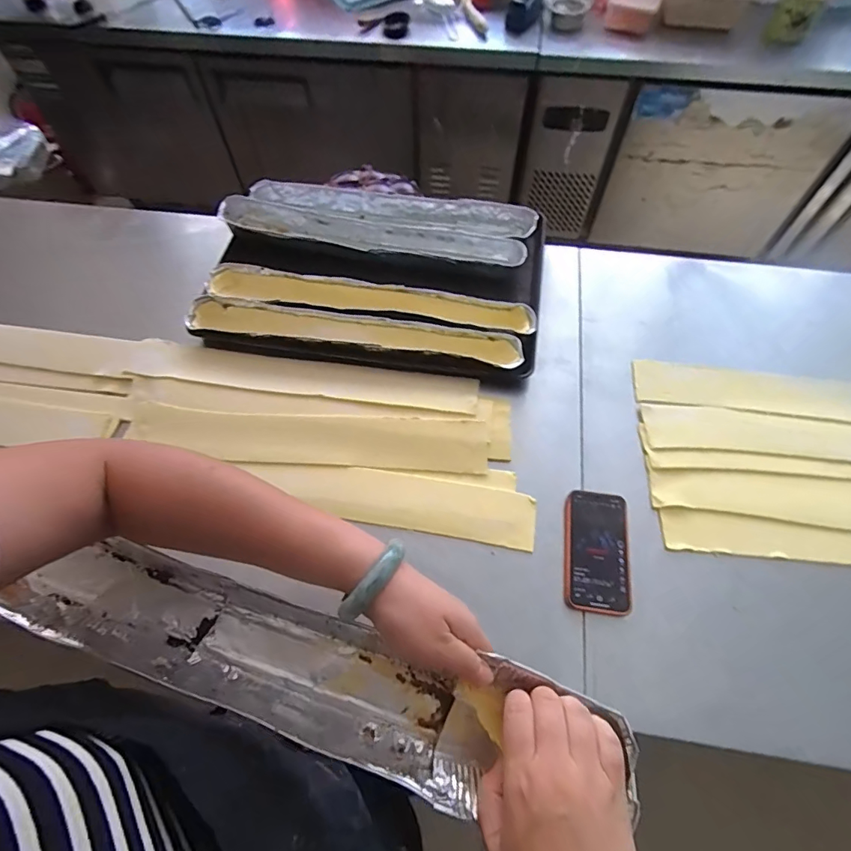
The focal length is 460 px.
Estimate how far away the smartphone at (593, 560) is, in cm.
63.2
